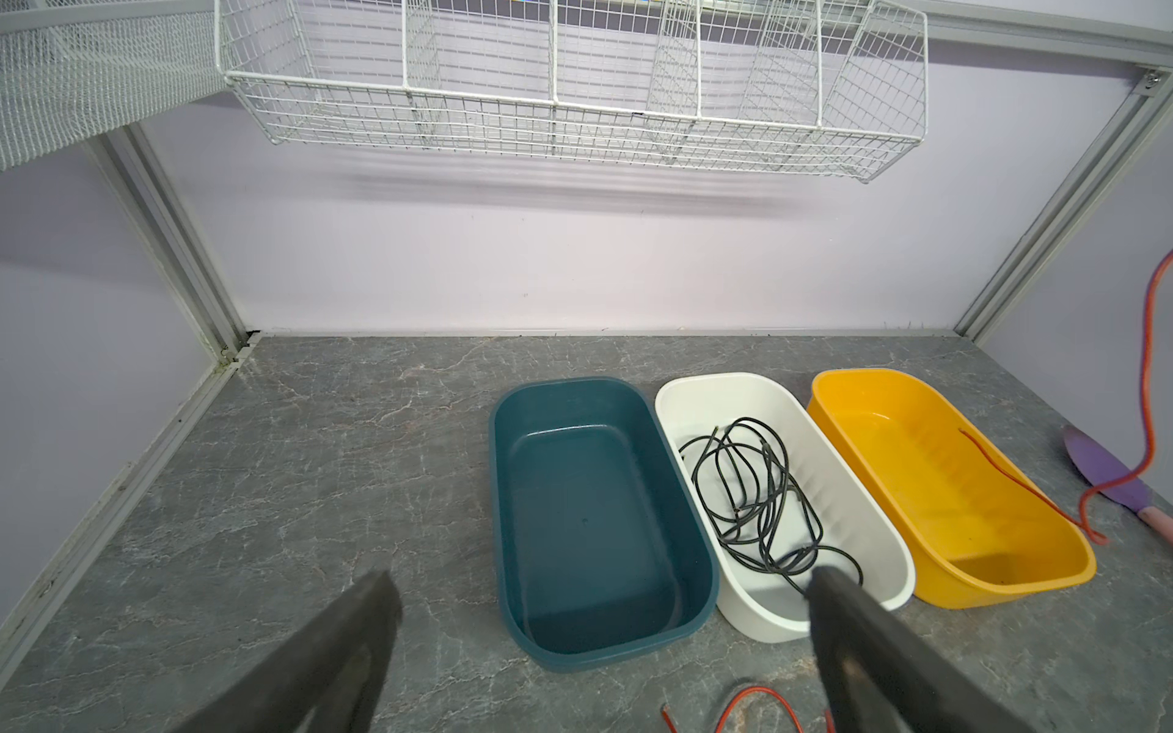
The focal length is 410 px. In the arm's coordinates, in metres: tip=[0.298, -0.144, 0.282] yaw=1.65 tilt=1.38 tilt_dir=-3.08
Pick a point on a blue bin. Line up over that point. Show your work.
Blue bin: pixel (608, 576)
Where the gripper would land: below the picture
Error right in the picture ≈ 0.044 m
Error up in the picture ≈ 0.134 m
Picture right, in the arm's axes = (cos(yaw), sin(yaw)) = (cos(1.65), sin(1.65)) = (-0.079, 0.997)
Picture up, in the arm's axes = (-sin(yaw), cos(yaw)) = (-0.997, -0.079)
Move = error right × picture right + error up × picture up = 0.044 × (-0.079, 0.997) + 0.134 × (-0.997, -0.079) = (-0.137, 0.033) m
Target = tip + move = (0.298, -0.144) + (-0.137, 0.033) = (0.161, -0.111) m
Distance to move = √((-0.137)² + 0.033²) = 0.141 m
Lined up to begin with (within 0.02 m)? 0.141 ≥ 0.02, so no
